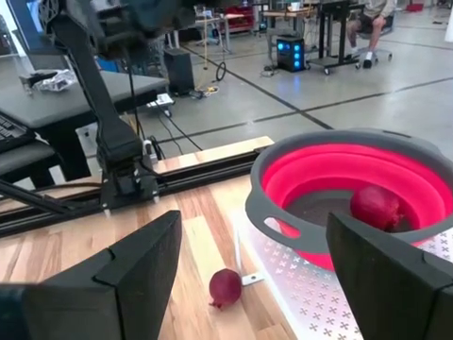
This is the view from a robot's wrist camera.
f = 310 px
> How much up-down offset separates the red fruit located at (226, 281) from the TCP's approach line in the tool frame (millimeters)?
down by 240
> Estimate how much forward motion is left before the fingertips draw level with the red fruit located at (226, 281). Measure in millimeters.
248
> How much lateral travel brings the tool tip in line with the red fruit located at (226, 281) (millimeters)?
left by 9
